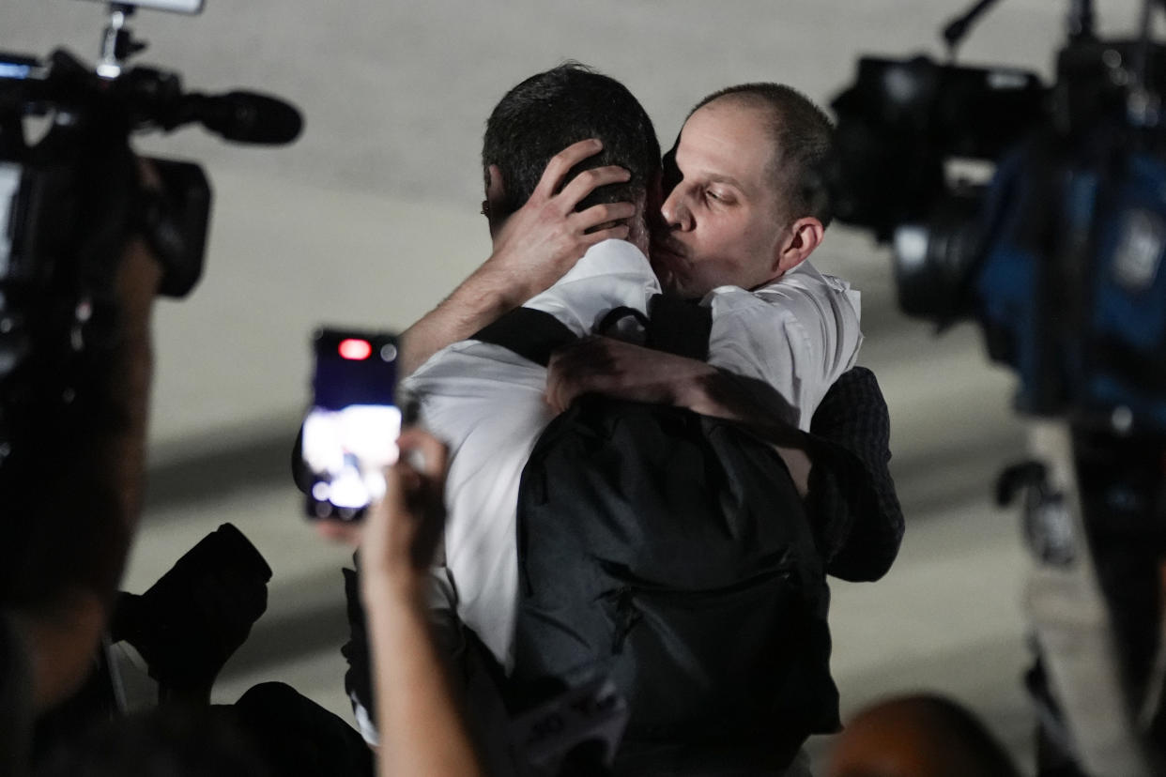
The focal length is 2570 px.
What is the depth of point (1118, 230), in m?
1.92
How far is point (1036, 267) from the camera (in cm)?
195.7
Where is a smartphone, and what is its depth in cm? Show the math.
Position in the image: (351, 420)
Endpoints: (340, 519), (360, 332)
Size in pixels = sqrt((360 - 340)^2 + (519 - 332)^2) = 188 px
True size ≈ 15.0 cm
Distance = focal length * true size / size in pixels = 2570 * 15.0 / 188 = 205.1 cm
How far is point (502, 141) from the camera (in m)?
2.68
